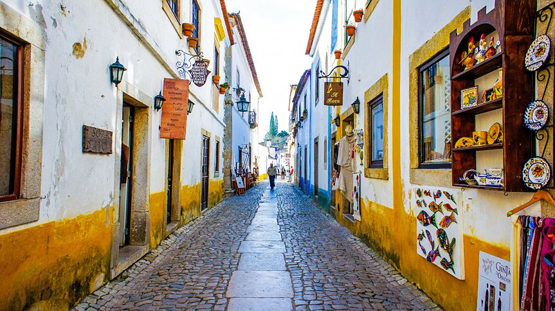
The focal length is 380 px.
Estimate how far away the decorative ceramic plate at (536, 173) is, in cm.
249.6
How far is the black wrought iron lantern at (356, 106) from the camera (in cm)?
781.8
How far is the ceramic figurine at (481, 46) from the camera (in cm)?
316.2
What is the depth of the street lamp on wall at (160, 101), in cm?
662.9
